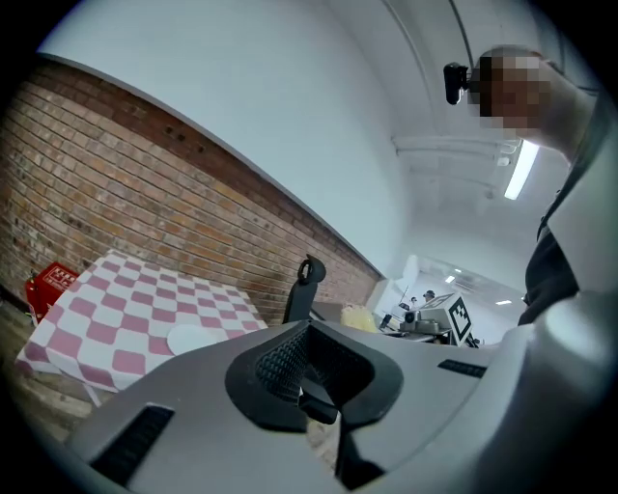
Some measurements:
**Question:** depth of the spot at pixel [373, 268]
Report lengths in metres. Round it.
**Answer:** approx. 2.2 m

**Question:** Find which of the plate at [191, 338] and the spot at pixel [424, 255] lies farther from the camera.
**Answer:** the spot at pixel [424, 255]

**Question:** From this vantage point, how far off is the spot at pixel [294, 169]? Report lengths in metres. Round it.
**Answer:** approx. 0.8 m

